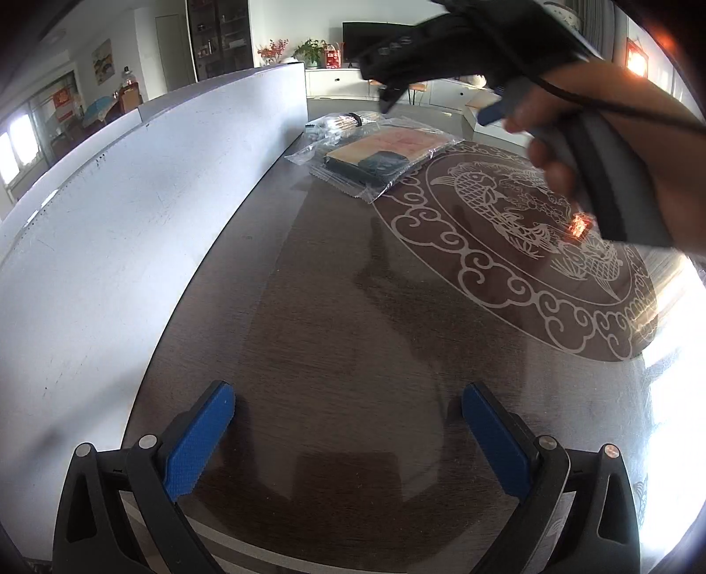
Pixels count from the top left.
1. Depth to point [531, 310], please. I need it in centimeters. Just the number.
14.1
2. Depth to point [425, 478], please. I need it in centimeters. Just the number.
9.3
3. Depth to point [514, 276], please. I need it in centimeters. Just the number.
15.7
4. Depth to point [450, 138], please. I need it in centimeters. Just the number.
27.1
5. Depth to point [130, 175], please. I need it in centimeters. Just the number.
8.4
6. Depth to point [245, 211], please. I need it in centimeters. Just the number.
19.8
